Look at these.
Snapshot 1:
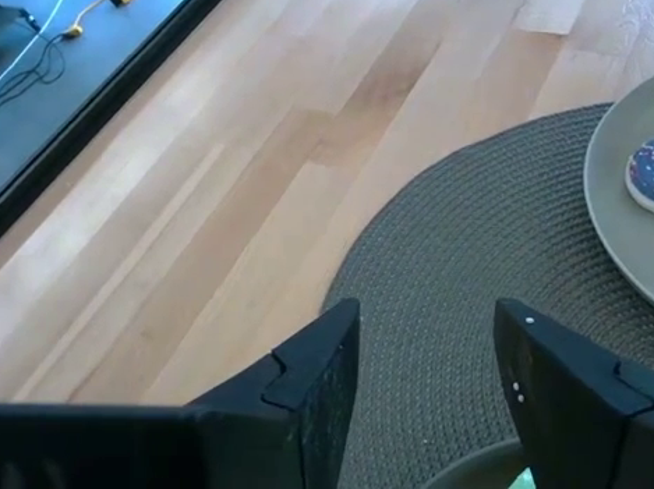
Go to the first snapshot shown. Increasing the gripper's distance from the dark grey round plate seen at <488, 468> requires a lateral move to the left.
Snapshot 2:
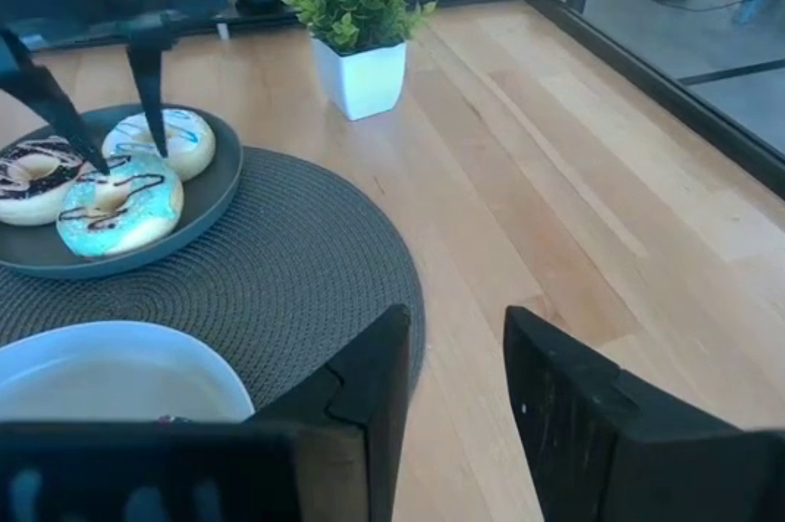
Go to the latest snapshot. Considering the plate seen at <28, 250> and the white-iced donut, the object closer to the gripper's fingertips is the white-iced donut.
